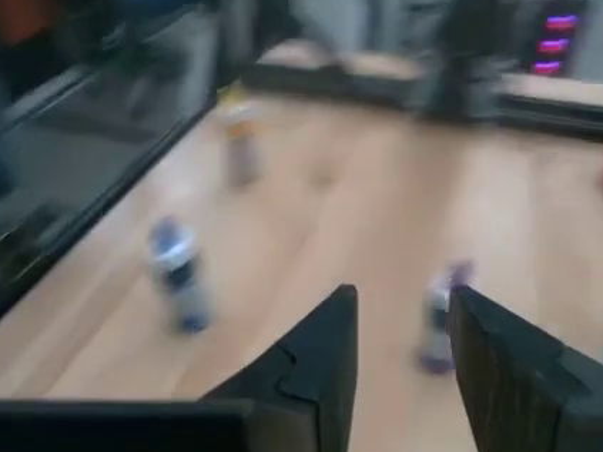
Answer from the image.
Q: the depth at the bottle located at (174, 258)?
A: Looking through the camera, the bottle located at (174, 258) is about 0.352m away.
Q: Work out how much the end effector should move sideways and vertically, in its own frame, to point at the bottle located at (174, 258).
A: In gripper coordinates, pointing the fingers straight at the bottle located at (174, 258) calls for a shift of 0.145m to the left and 0.083m down.
